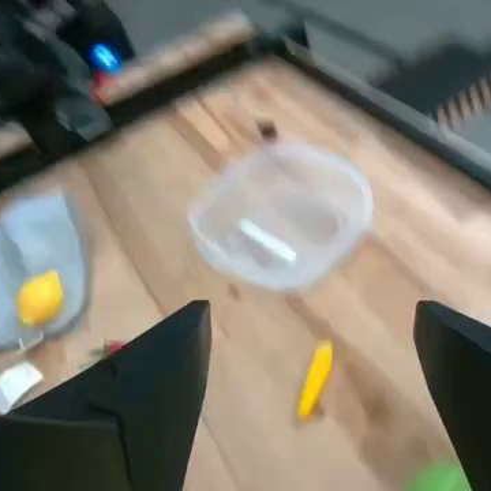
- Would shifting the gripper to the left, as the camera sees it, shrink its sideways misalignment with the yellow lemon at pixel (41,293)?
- yes
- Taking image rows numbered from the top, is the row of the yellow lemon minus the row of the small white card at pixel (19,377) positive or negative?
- negative
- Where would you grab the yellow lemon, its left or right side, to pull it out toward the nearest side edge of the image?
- left
